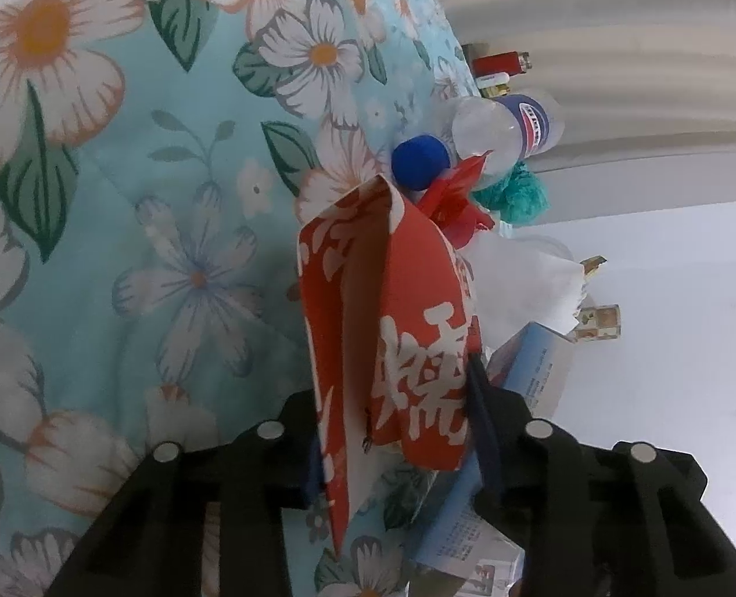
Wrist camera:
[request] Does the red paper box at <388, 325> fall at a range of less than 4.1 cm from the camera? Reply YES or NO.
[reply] NO.
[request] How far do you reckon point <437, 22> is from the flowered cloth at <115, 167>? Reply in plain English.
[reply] approx 39.4 cm
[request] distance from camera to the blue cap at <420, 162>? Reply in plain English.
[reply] Looks like 18.4 cm.
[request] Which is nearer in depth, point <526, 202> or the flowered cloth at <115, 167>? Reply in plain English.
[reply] That's the flowered cloth at <115, 167>.
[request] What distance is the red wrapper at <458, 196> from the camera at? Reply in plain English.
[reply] Looks like 17.4 cm.
